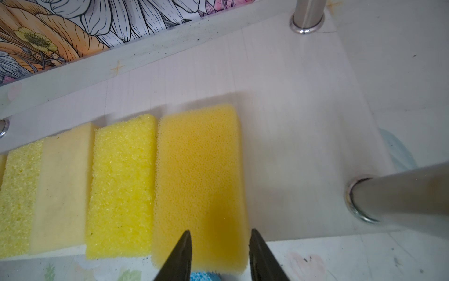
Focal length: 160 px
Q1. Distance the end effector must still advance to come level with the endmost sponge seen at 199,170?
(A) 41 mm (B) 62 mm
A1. (A)

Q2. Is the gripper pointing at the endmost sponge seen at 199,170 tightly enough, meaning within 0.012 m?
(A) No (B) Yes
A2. (A)

